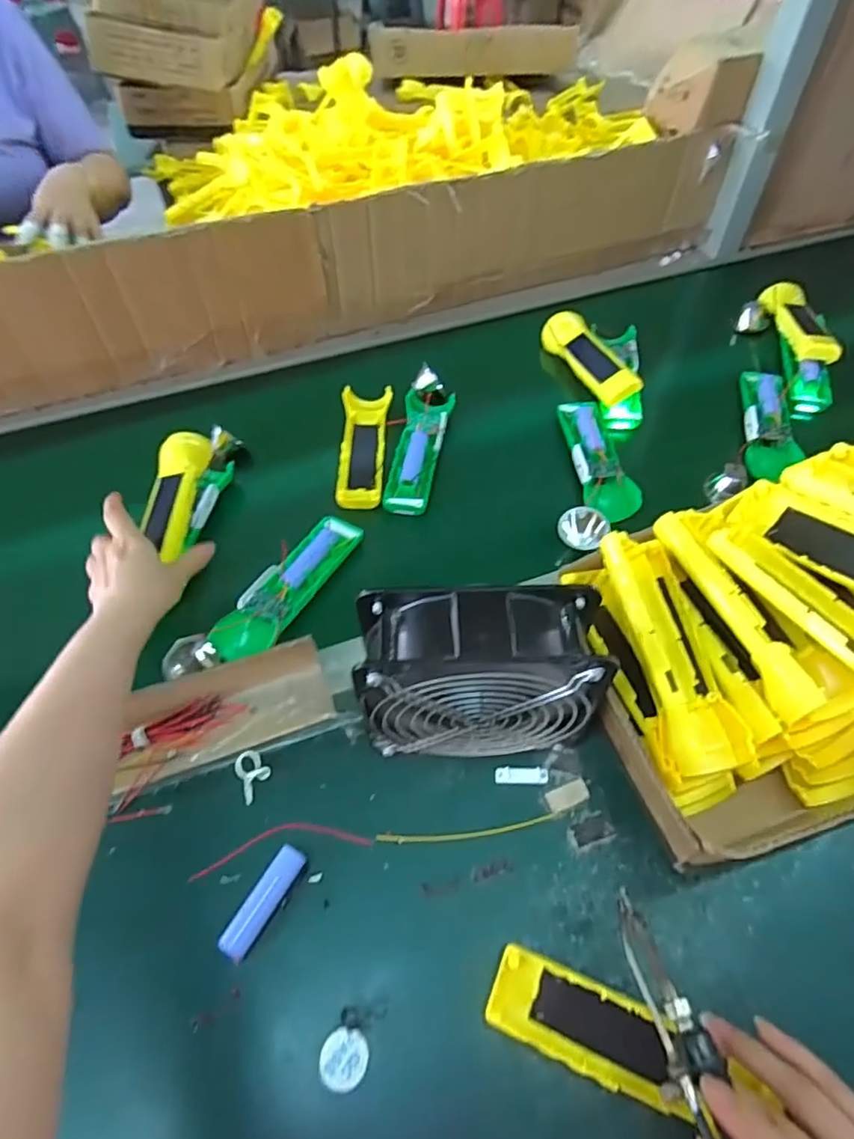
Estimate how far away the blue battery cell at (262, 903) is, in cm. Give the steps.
Opposite edges: (299, 850), (225, 957)
Actual span ≈ 8.3 cm
Span in the image = sqrt((299 - 225)^2 + (957 - 850)^2) = 130 px
Focal length ≈ 590 px
Depth = focal length * actual span / span in the image = 590 * 8.3 / 130 = 37.7 cm
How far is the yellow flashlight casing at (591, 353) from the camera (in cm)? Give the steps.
Opposite edges: (548, 319), (627, 398)
Actual span ≈ 13.0 cm
Span in the image = sqrt((627 - 548)^2 + (398 - 319)^2) = 112 px
Depth = focal length * actual span / span in the image = 590 * 13.0 / 112 = 68.5 cm
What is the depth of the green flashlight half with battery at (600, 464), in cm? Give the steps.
Opposite edges: (562, 404), (624, 521)
Actual span ≈ 13.4 cm
Span in the image = sqrt((624 - 562)^2 + (521 - 404)^2) = 132 px
Depth = focal length * actual span / span in the image = 590 * 13.4 / 132 = 59.9 cm
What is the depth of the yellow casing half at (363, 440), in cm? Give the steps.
Opposite edges: (351, 388), (343, 510)
Actual span ≈ 12.8 cm
Span in the image = sqrt((351 - 343)^2 + (510 - 388)^2) = 122 px
Depth = focal length * actual span / span in the image = 590 * 12.8 / 122 = 61.9 cm
